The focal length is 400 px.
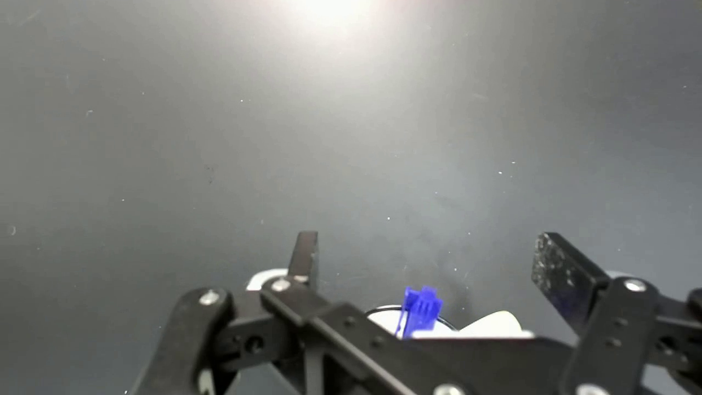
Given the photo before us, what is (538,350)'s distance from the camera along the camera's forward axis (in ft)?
0.301

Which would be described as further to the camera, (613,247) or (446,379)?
(613,247)

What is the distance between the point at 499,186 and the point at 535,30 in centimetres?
14.4

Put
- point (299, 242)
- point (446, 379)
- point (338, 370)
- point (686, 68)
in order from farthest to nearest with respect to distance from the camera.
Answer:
point (686, 68), point (299, 242), point (338, 370), point (446, 379)

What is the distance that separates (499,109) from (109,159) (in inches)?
14.42

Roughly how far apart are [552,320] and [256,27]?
0.370 meters

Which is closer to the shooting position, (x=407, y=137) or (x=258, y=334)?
(x=258, y=334)

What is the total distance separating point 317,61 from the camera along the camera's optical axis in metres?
0.379

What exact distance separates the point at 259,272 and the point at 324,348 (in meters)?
0.257

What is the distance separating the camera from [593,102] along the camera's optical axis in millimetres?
321

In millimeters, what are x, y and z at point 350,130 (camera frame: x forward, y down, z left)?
(354, -61, 3)

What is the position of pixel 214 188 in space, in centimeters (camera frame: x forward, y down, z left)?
(36.4, -1.0, 12.5)

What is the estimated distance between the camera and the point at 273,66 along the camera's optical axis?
386 mm

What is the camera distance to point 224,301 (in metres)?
0.106

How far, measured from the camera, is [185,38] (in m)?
0.416

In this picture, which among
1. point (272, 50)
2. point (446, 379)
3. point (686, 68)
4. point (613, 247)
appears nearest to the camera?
point (446, 379)

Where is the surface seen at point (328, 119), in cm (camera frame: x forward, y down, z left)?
(36.1, -7.2, 2.2)

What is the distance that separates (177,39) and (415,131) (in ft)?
0.881

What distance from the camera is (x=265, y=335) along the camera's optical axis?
115 millimetres

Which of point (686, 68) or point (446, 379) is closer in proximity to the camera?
point (446, 379)

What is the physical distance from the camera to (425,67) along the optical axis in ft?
1.169

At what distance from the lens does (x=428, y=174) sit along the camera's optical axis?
331 mm

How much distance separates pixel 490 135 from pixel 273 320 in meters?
0.271
